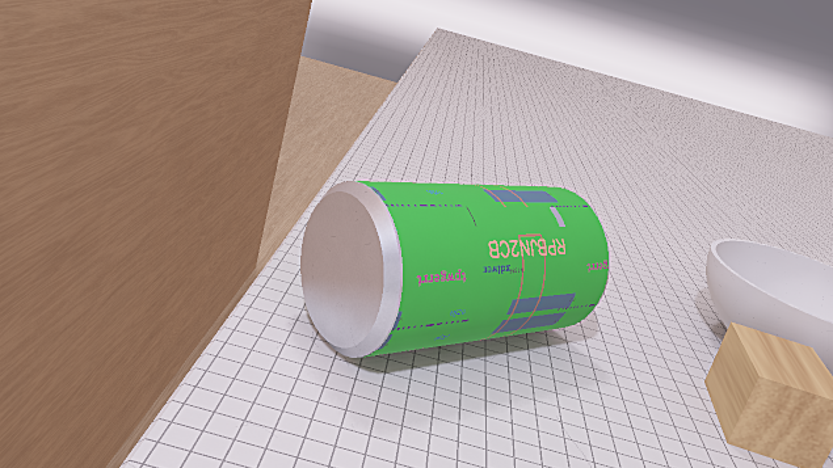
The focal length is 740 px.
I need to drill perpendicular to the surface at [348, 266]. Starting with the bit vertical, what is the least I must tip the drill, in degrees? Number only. 90
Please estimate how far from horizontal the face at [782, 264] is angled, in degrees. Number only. 78
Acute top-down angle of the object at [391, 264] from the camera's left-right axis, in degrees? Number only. 36
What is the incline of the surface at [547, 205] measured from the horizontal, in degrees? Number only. 18
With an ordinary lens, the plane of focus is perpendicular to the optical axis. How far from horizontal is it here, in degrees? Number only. 69
